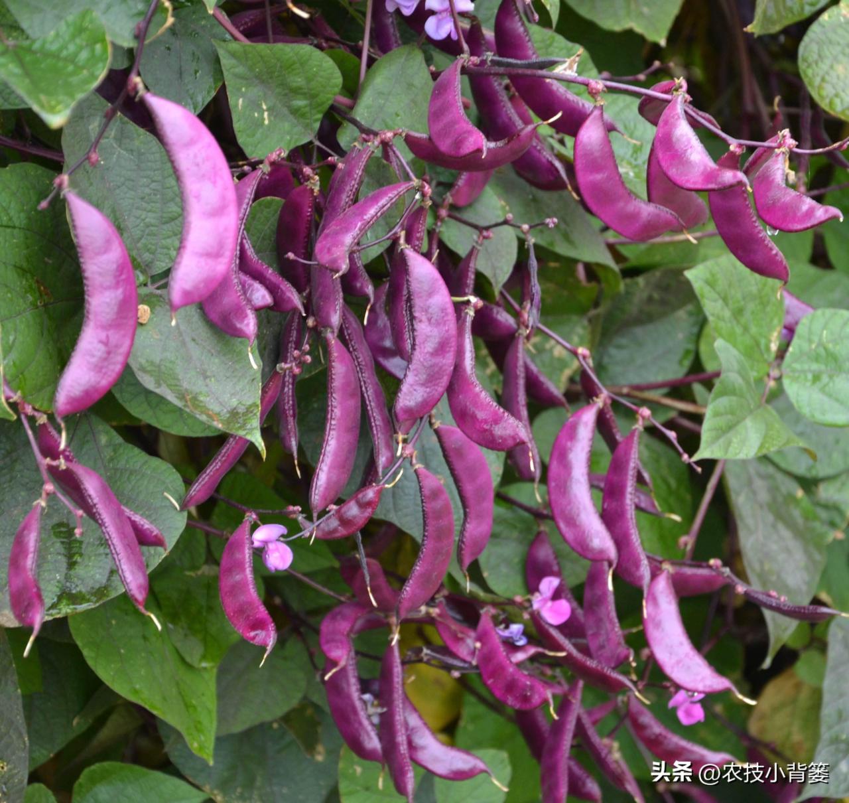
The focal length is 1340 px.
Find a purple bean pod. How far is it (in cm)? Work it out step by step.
Location: (99, 310)
Opposite edges: (91, 405), (103, 214)
Apparent span = sqrt((103 - 91)**2 + (405 - 214)**2) = 191 px
Physical span ~ 7.5 cm
Depth = focal length * physical span / apparent span = 1340 * 7.5 / 191 = 52.6 cm
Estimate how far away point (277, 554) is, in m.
0.610
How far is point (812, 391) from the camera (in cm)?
76.7
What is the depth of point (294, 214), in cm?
60.7
